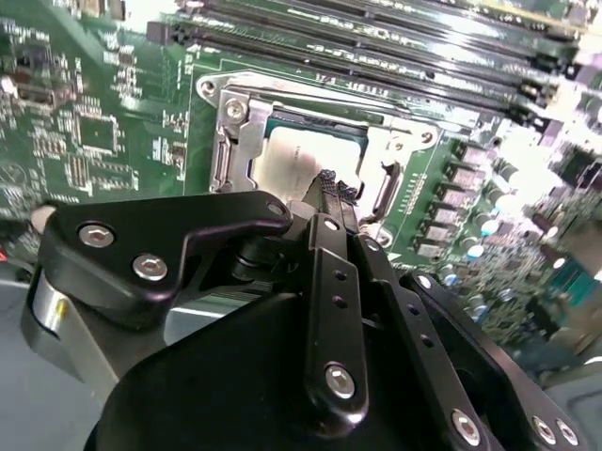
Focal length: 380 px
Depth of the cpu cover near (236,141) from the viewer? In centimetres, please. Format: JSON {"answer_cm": 15.9}
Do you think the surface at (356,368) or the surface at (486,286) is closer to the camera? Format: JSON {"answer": "surface at (356,368)"}
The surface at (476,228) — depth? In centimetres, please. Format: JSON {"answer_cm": 18.7}
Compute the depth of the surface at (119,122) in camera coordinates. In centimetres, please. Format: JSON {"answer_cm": 15.7}
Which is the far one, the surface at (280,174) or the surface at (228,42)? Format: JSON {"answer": "surface at (280,174)"}
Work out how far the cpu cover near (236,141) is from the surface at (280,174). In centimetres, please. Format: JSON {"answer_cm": 2.3}
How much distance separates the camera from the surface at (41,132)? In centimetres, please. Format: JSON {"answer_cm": 15.9}
